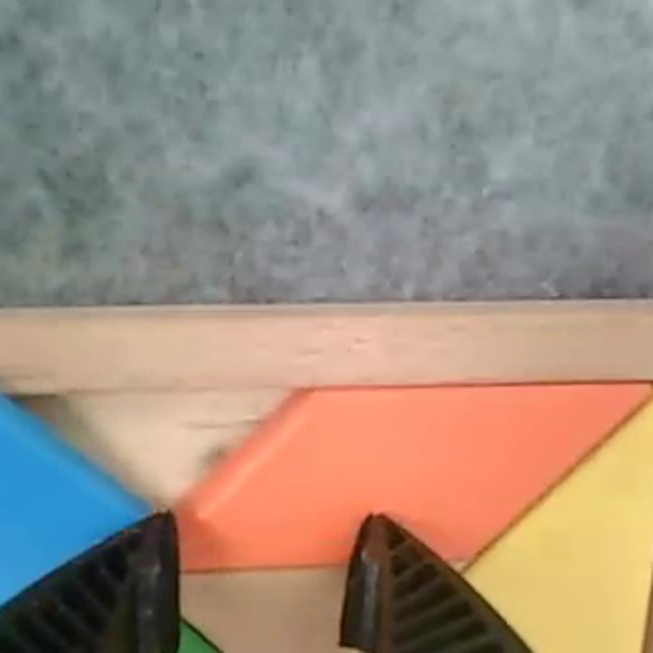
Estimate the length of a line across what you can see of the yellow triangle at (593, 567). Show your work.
True size ≈ 2.5 cm
Edges: (486, 552), (651, 576)
Size in the image = sqrt((651 - 486)^2 + (576 - 552)^2) = 167 px
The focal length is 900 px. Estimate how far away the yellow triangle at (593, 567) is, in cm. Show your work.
Depth = focal length * true size / size in the image = 900 * 2.5 / 167 = 13.5 cm
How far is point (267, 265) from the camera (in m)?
0.121
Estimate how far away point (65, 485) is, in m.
0.119
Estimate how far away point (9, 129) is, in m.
0.113
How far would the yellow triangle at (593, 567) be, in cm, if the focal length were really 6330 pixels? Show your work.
Depth = focal length * true size / size in the image = 6330 * 2.5 / 167 = 94.8 cm
